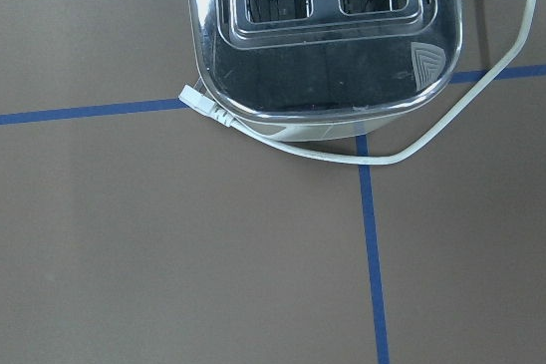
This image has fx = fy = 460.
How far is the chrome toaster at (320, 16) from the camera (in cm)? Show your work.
True size ≈ 14.9 cm
Endpoints: (190, 16), (461, 16)
Apparent size = 461 - 190 = 271 px
Distance = focal length · true size / apparent size = 460 · 14.9 / 271 = 25.3 cm
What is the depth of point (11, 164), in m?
0.450
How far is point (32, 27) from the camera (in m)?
0.461
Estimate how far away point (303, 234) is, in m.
0.423
